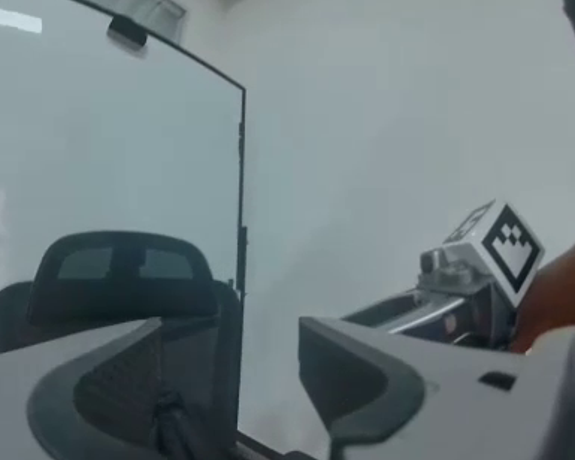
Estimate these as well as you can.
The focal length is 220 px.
Between the point at (336,11) and the point at (88,206), the one that comes first in depth is the point at (88,206).
In the depth comparison of the point at (257,38) and the point at (38,226), the closer one is the point at (38,226).
The photo places the point at (341,141) at a depth of 784 mm.
The point at (341,283) has a depth from the camera of 789 mm.
The camera is separated from the point at (278,196) by 890 mm.
